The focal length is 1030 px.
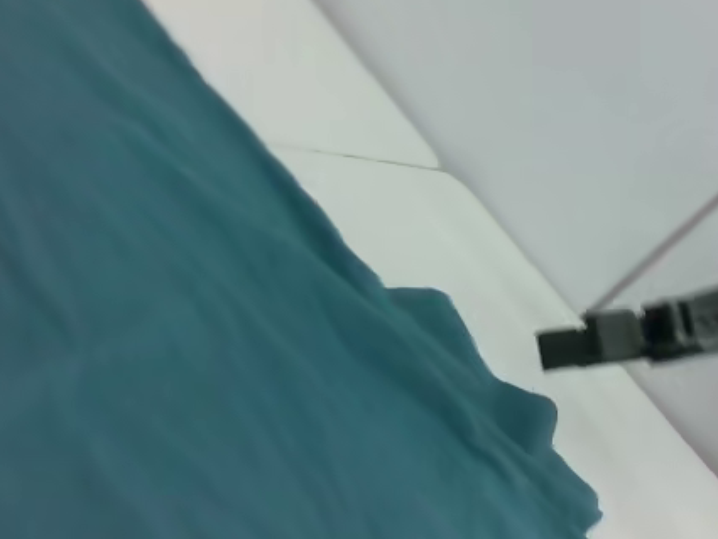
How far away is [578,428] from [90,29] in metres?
0.385

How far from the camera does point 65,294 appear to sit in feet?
1.316

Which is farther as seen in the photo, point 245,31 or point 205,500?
point 245,31

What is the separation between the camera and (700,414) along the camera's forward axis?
80.2 centimetres

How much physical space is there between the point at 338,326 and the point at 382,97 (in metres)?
0.421

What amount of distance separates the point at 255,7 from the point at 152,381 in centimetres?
49.2

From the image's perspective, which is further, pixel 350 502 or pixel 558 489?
pixel 558 489

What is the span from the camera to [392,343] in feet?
1.808

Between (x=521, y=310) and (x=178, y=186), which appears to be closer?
(x=178, y=186)

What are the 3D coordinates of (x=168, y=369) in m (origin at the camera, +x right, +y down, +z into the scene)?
(-0.075, 0.039, 0.411)

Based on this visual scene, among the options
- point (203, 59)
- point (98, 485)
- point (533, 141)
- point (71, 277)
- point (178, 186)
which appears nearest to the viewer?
point (98, 485)

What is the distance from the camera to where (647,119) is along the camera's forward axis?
802 mm

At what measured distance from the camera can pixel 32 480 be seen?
0.326 meters

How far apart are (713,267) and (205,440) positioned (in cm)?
51.6

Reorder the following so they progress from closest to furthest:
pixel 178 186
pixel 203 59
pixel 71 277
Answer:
1. pixel 71 277
2. pixel 178 186
3. pixel 203 59

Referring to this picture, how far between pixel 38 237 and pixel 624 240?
529 millimetres

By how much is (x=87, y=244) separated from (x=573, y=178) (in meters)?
0.501

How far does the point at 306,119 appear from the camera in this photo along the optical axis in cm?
73.0

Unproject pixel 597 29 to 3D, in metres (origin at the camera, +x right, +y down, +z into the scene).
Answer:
(0.190, -0.192, 0.817)

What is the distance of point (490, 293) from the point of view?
0.742 m

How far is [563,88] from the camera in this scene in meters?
0.836

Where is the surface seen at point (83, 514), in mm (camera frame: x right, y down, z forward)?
(-86, 77, 330)

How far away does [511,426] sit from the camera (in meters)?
0.585
